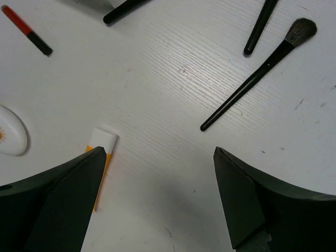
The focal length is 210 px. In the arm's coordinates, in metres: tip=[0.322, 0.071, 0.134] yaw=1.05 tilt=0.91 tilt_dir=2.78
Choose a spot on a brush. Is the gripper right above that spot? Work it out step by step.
Brush: pixel (257, 73)
Where the gripper would land: (181, 142)
Error right in the picture ≈ 0.090 m
Error up in the picture ≈ 0.083 m
Picture right, in the arm's axes = (cos(yaw), sin(yaw)) = (cos(1.05), sin(1.05)) = (0.498, 0.867)
Picture up, in the arm's axes = (-sin(yaw), cos(yaw)) = (-0.867, 0.498)
Move = error right × picture right + error up × picture up = 0.090 × (0.498, 0.867) + 0.083 × (-0.867, 0.498) = (-0.027, 0.119) m
Goal = tip + move = (0.322, 0.071) + (-0.027, 0.119) = (0.295, 0.190) m
Distance to move = √((-0.027)² + 0.119²) = 0.122 m
Lined up (within 0.02 m)? 0.122 ≥ 0.02, so no
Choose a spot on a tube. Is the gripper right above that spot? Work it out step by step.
Tube: pixel (104, 139)
Where the gripper would land: (181, 142)
Error right in the picture ≈ -0.101 m
Error up in the picture ≈ 0.003 m
Picture right, in the arm's axes = (cos(yaw), sin(yaw)) = (cos(1.05), sin(1.05)) = (0.498, 0.867)
Picture up, in the arm's axes = (-sin(yaw), cos(yaw)) = (-0.867, 0.498)
Move = error right × picture right + error up × picture up = -0.101 × (0.498, 0.867) + 0.003 × (-0.867, 0.498) = (-0.053, -0.086) m
Goal = tip + move = (0.322, 0.071) + (-0.053, -0.086) = (0.269, -0.015) m
Distance to move = √((-0.053)² + (-0.086)²) = 0.101 m
Lined up (within 0.02 m)? 0.101 ≥ 0.02, so no
